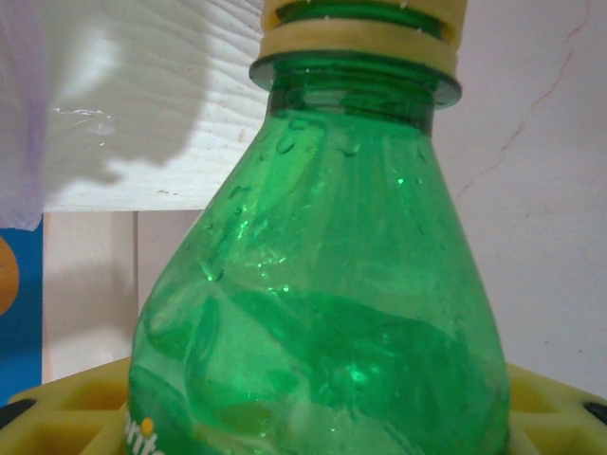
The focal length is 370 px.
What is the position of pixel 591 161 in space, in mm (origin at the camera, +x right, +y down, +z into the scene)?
(155, -35, 197)

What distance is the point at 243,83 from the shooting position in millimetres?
261

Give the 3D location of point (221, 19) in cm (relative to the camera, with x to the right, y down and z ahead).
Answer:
(-5.3, -13.7, 24.3)

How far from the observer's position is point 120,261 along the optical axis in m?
0.675

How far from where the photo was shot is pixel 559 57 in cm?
20.9

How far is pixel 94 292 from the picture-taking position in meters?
0.642

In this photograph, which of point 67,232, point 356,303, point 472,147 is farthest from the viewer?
point 67,232

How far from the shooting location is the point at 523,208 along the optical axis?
22.0cm

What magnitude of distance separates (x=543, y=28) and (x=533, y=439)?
0.789 feet

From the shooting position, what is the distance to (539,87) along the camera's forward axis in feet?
0.706

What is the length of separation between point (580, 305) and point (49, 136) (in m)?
0.299

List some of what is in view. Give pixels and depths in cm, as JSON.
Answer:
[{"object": "green bottle", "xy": [322, 285], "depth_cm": 6.1}]

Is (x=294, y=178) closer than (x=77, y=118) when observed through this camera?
Yes

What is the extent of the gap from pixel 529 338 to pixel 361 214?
20.4 cm

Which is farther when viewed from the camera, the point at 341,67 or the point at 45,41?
the point at 45,41

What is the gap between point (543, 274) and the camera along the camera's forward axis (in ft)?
0.694

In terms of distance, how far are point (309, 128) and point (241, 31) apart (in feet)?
0.719

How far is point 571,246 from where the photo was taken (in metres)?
0.203
